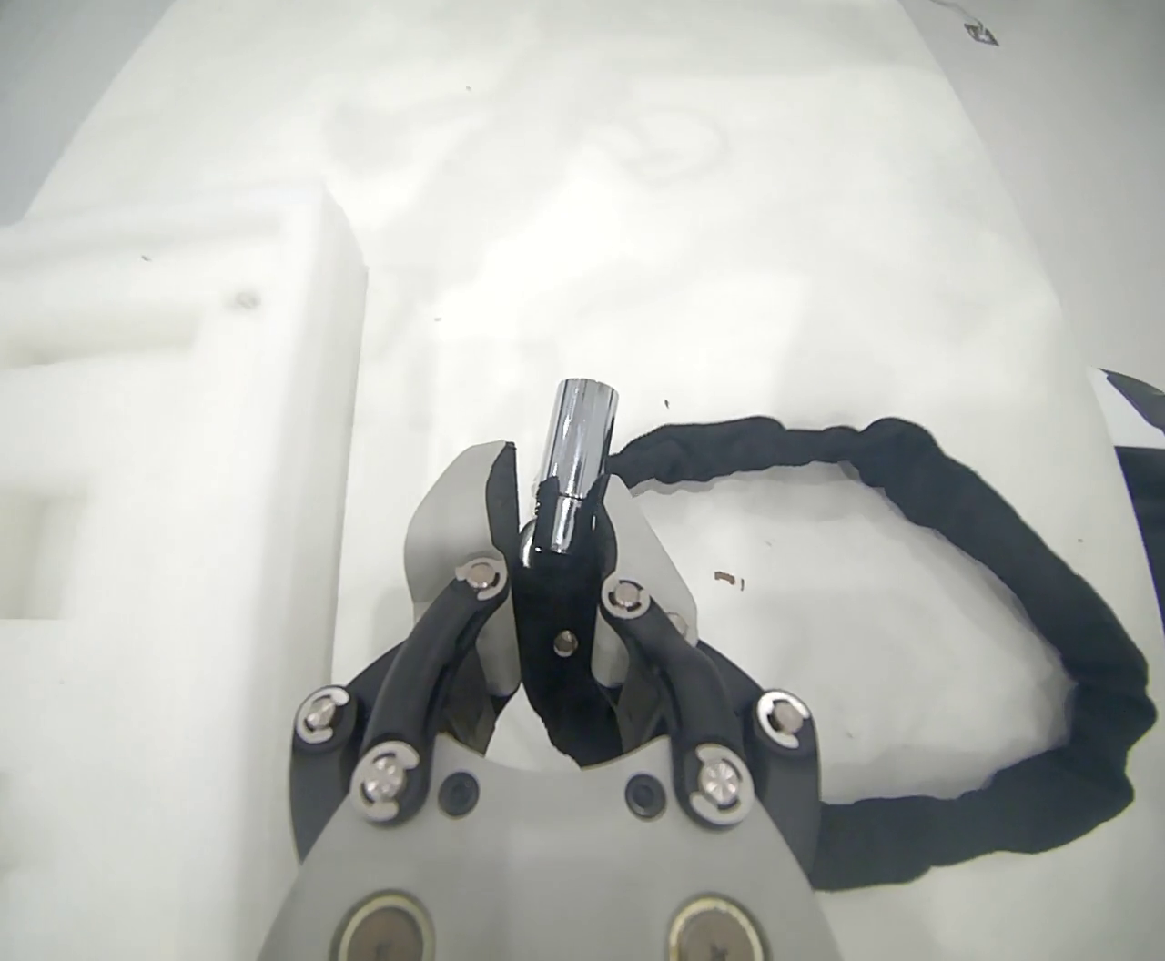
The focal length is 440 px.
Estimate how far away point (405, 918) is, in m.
0.046
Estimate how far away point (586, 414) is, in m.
0.123
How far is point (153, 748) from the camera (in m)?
0.112
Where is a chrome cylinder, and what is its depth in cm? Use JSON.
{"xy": [584, 434], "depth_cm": 12.3}
